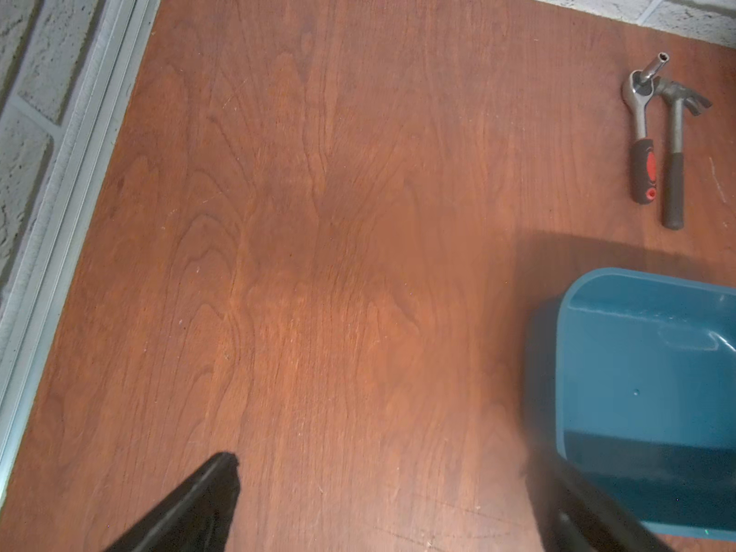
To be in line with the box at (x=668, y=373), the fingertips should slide 10.4 in to the right.
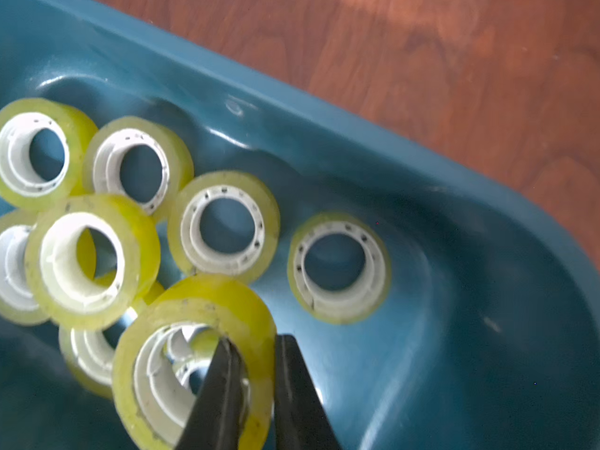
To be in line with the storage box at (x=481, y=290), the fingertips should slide 3.2 in to the right.
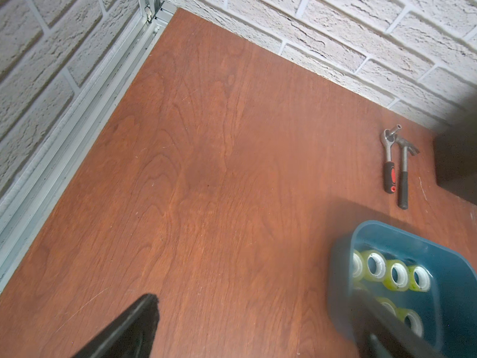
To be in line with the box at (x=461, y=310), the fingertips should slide 13.1 in to the right.
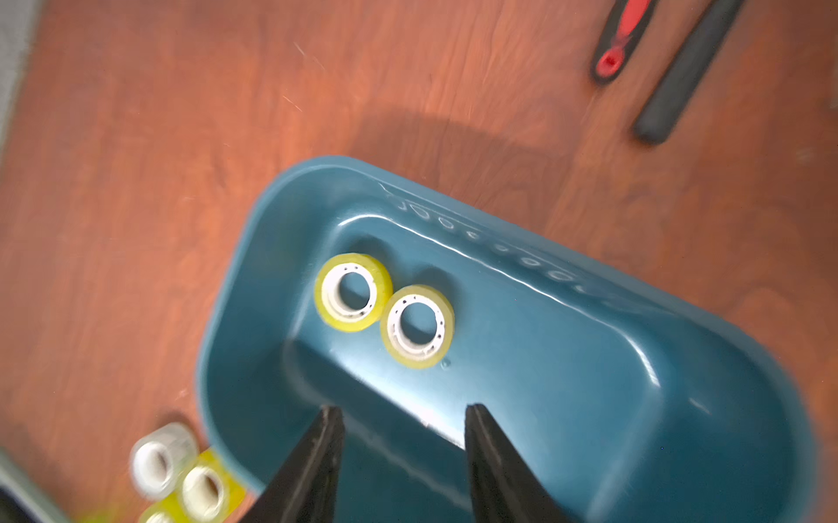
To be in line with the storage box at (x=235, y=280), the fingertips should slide 3.7 in to the left.
